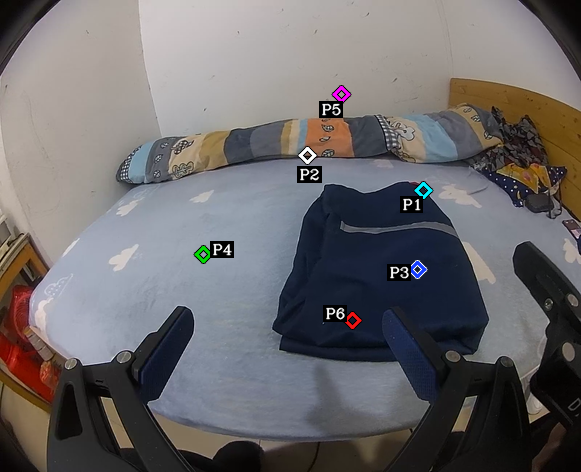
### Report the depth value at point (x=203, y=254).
16.1 inches

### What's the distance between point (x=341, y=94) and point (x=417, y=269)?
47.9 inches

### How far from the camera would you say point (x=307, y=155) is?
30.8 inches

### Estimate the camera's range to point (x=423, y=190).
15.9 inches

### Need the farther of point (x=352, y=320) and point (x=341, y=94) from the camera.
Point (x=341, y=94)

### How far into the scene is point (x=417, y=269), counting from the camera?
10.0 inches

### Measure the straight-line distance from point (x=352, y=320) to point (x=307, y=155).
27.3 inches

